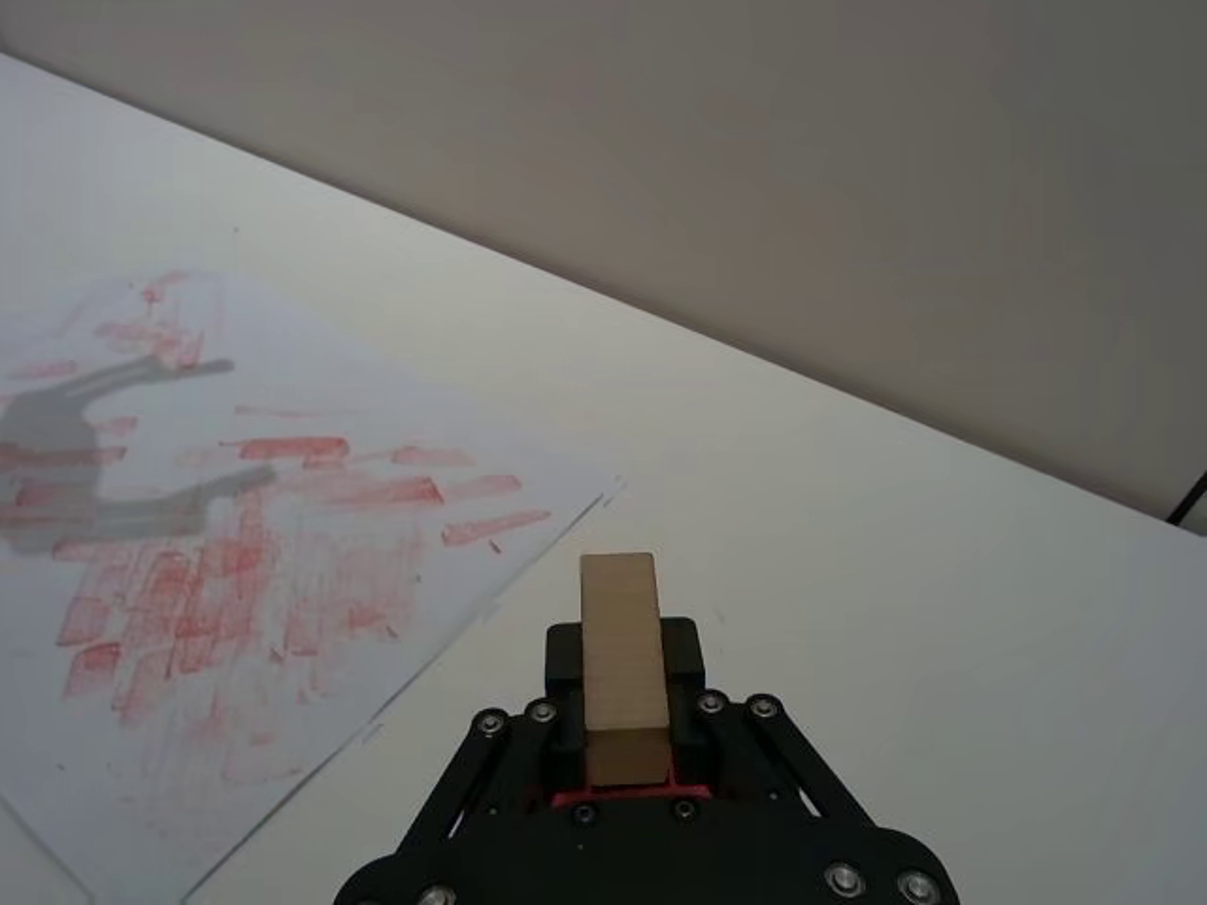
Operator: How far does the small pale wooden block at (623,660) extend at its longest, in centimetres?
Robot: Around 4.8 centimetres.
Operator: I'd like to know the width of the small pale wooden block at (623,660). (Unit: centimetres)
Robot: Around 1.7 centimetres.
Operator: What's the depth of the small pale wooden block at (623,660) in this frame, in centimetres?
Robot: Around 15.2 centimetres.
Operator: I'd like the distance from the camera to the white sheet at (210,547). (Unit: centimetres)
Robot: Around 25.4 centimetres.
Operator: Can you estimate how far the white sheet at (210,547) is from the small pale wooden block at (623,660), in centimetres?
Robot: Around 17.3 centimetres.
